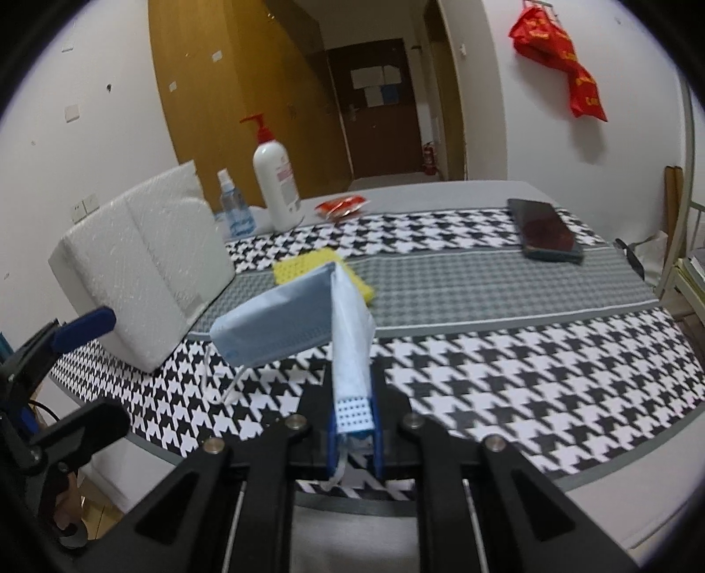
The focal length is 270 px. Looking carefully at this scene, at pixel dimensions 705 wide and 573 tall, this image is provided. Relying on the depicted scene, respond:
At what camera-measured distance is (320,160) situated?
2310 mm

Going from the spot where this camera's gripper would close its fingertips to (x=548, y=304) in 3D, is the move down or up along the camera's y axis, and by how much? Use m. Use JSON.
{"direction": "up", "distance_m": 0.033}

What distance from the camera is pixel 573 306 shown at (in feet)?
0.574

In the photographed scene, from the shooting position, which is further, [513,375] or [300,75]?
[300,75]

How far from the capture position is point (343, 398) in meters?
0.089

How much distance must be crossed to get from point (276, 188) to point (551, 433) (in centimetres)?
42.5

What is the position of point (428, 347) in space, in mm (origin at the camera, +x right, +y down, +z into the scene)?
(53, 34, 184)

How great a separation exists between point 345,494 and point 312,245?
11.82 inches

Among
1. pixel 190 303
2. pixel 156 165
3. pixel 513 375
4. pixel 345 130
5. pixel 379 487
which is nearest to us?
pixel 379 487

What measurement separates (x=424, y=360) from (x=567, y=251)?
0.207m

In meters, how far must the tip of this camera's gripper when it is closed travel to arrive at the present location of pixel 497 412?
0.088

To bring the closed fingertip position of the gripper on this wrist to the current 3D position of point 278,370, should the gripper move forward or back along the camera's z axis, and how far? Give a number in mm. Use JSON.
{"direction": "forward", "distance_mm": 64}

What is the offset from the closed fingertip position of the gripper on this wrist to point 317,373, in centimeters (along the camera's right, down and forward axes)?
(-2.6, 1.6, 5.5)

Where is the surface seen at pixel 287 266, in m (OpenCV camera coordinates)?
(-0.070, -0.036, 0.280)

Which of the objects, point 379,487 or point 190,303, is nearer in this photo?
point 379,487

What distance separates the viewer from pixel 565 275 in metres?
0.206

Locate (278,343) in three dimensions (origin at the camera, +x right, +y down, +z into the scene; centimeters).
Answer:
(-4.5, 2.6, 15.6)

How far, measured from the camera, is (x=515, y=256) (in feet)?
0.808

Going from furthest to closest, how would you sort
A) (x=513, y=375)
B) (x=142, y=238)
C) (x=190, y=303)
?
(x=190, y=303) → (x=142, y=238) → (x=513, y=375)

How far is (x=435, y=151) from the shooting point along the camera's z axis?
304.8cm

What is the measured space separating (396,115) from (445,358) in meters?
3.843

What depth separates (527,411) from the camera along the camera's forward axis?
0.411ft

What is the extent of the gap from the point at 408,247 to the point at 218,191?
1572 millimetres

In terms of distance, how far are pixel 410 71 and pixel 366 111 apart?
86.9cm

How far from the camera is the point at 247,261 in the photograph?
36.0cm

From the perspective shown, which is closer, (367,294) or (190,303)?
(367,294)

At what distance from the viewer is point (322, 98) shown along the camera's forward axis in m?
2.400
